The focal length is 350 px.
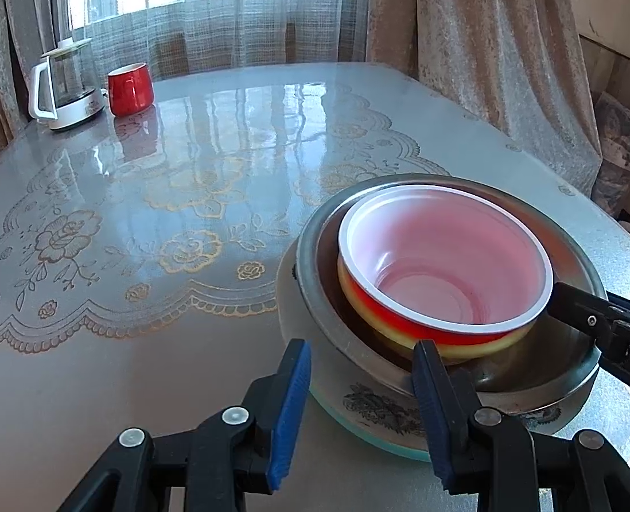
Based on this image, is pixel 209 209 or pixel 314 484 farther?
pixel 209 209

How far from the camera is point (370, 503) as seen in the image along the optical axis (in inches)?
5.76

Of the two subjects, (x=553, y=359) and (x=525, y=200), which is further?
(x=525, y=200)

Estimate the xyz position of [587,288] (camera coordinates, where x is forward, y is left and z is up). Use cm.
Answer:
(15.6, -15.3, -1.9)

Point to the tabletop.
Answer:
(146, 314)

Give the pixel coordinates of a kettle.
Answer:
(62, 93)

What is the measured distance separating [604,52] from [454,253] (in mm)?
2205

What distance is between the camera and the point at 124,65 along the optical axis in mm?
871

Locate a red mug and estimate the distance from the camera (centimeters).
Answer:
(129, 89), 51.9 centimeters

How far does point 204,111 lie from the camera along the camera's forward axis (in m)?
0.547

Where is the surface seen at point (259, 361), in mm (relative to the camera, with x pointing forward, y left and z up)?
(212, 36, -66)

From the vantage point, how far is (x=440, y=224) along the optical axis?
0.690ft

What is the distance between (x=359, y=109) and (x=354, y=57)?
655 mm

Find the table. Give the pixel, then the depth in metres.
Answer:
(134, 360), 0.208 metres

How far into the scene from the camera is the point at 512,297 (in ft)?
0.561

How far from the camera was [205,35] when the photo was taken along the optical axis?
2.970ft

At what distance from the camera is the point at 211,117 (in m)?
0.523

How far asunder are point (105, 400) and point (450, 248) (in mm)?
243

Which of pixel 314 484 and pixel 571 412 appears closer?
pixel 571 412

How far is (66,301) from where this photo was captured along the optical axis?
242 mm

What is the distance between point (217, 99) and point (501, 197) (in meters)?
0.553
